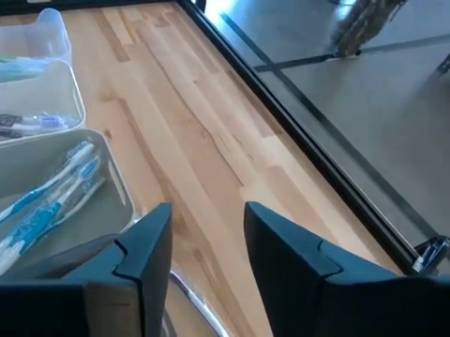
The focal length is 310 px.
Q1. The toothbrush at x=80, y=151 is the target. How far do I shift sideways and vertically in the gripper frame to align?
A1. It's 12.7 centimeters left and 4.7 centimeters down in the gripper's frame.

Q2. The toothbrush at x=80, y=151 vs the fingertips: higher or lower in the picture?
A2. In the picture, the toothbrush at x=80, y=151 appears higher than the fingertips.

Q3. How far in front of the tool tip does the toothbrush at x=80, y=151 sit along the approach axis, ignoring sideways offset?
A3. 22.4 centimeters more.

